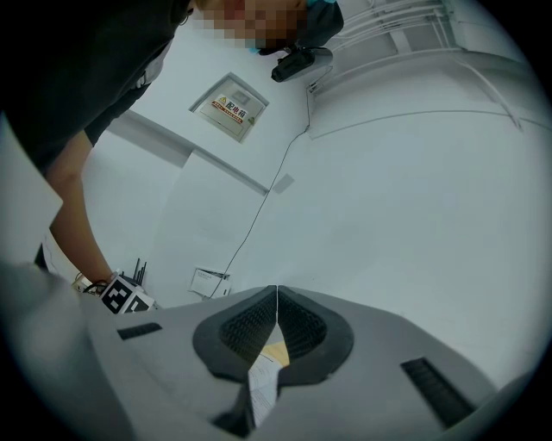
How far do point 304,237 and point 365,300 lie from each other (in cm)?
46.3

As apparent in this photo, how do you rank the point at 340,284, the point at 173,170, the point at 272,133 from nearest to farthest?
the point at 340,284
the point at 173,170
the point at 272,133

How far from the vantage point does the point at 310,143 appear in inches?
43.54

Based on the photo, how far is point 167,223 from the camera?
2.314 ft

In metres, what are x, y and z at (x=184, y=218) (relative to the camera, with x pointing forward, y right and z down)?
(0.768, -0.629, -0.011)

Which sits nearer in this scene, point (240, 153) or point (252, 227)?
point (240, 153)

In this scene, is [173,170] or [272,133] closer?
[173,170]

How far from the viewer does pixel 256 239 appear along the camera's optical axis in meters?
1.121

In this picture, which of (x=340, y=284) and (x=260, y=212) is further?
(x=260, y=212)

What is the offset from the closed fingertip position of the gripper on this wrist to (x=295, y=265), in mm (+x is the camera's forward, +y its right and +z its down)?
(642, 113, 221)

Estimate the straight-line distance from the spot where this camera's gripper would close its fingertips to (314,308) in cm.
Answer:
4.8

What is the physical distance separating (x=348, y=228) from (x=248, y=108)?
3.928 ft

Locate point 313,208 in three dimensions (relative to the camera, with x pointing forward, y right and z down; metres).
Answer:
(0.820, 0.231, -0.077)

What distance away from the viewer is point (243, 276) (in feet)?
3.481

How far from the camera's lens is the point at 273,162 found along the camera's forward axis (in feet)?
3.497

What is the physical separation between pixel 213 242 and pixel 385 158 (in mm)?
1240

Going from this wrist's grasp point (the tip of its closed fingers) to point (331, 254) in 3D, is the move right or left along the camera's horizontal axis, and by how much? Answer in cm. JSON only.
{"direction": "right", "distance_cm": 27.9}

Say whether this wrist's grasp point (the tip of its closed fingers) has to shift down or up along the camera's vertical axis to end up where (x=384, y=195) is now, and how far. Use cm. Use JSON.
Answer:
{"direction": "up", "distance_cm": 16.9}

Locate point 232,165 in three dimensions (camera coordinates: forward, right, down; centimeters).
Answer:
(87.1, -32.5, -39.0)

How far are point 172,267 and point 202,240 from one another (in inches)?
11.55

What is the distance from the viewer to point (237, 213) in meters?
0.992

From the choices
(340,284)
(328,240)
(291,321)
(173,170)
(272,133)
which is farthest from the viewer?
(272,133)

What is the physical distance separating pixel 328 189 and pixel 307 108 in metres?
1.209

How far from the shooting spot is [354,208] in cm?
61.9

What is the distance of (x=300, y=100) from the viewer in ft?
3.821

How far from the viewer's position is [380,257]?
17.65 inches

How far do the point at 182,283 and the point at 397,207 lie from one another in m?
1.382
